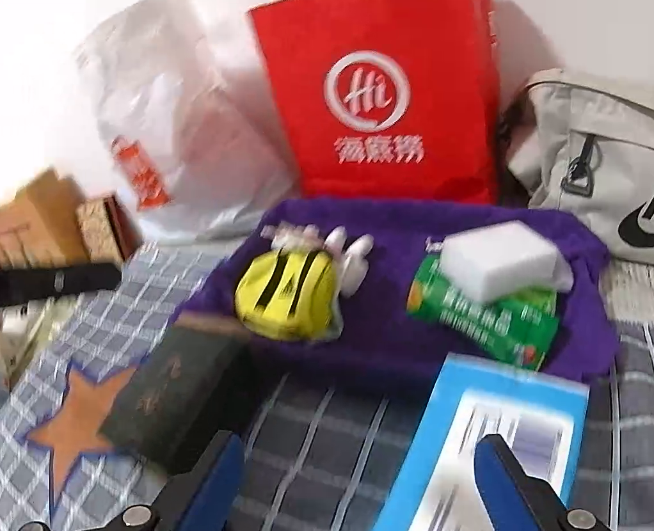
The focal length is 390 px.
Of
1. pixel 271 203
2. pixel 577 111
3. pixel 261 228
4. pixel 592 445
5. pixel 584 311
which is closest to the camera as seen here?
pixel 592 445

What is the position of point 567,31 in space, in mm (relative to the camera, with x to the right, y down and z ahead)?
(261, -287, 333)

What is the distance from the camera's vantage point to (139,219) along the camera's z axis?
546 millimetres

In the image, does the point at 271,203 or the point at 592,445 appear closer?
the point at 592,445

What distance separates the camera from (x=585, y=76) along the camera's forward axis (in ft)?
0.917

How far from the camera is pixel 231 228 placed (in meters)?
0.488

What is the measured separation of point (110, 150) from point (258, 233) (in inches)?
9.36

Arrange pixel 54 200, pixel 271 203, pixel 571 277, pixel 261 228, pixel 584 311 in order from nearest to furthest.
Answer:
pixel 584 311, pixel 571 277, pixel 261 228, pixel 271 203, pixel 54 200

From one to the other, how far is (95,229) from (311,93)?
0.715 metres

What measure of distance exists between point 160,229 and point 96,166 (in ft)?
1.387

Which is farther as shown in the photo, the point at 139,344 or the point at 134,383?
the point at 139,344

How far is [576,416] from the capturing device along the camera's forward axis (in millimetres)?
165

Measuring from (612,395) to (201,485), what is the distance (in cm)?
27.9

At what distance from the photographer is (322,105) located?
40.0cm

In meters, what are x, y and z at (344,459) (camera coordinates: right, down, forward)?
(0.010, 0.128, 0.239)

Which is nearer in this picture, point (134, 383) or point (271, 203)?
point (134, 383)

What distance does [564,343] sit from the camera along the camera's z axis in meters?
0.243

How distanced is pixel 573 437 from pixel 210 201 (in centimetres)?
43.7

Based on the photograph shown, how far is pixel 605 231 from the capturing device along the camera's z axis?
1.035 feet

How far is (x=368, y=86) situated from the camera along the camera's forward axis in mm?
365

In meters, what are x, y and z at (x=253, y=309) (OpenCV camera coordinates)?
(-0.066, 0.038, 0.347)

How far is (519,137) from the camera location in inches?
14.74

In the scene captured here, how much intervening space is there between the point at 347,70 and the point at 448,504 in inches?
14.73
